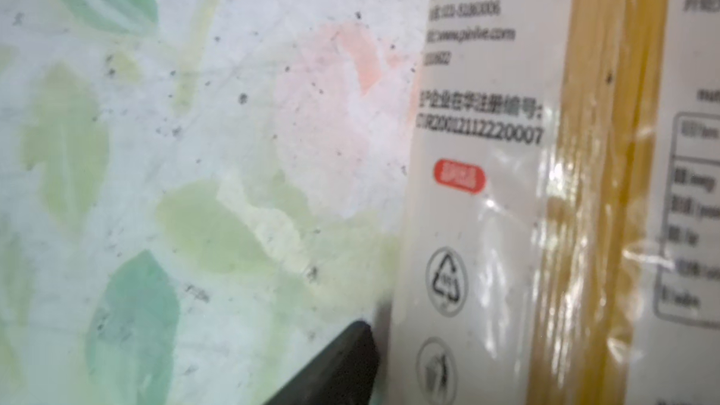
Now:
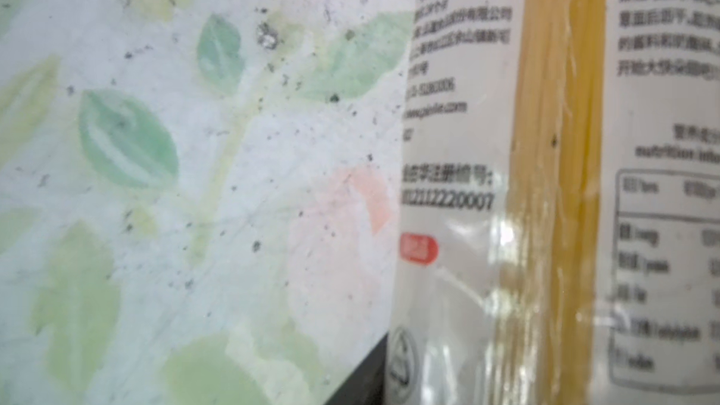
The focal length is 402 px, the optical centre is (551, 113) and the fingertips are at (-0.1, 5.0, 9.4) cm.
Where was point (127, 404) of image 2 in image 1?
[124, 239]
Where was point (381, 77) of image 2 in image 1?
out of view
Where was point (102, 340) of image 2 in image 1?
[94, 180]
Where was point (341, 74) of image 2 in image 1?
out of view
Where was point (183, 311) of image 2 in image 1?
[172, 157]
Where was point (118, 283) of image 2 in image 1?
[105, 127]
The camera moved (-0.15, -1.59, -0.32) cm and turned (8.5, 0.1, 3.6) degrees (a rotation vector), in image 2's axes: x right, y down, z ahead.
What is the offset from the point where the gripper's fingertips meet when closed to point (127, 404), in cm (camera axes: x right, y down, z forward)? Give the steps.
Same point in image 1: (124, 239)
Lens distortion: small, but non-square pixels can throw off triangulation
Depth: about 9.8 cm
Right of the camera: about -10.5 cm
Down from the camera: about 6.6 cm
Offset = (right, down, depth) - fingertips = (-10.5, 6.6, 9.8) - (-0.1, 5.0, 9.4) = (-10.4, 1.6, 0.4) cm
Would the fingertips close on that exact spot? no
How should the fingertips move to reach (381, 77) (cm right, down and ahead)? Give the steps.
Same point in image 1: out of view, so can't triangulate
Depth: about 11.1 cm
Right of the camera = (x - centre x) * depth / focal length = (381 - 551) * 11.1 / 402 = -4.7 cm
Down from the camera = (y - centre y) * depth / focal length = (77 - 113) * 11.1 / 402 = -1.0 cm
Offset = (right, down, depth) - fingertips = (-4.7, -1.0, 11.1) - (-0.1, 5.0, 9.4) = (-4.6, -6.0, 1.7) cm
Would the fingertips close on that exact spot? no
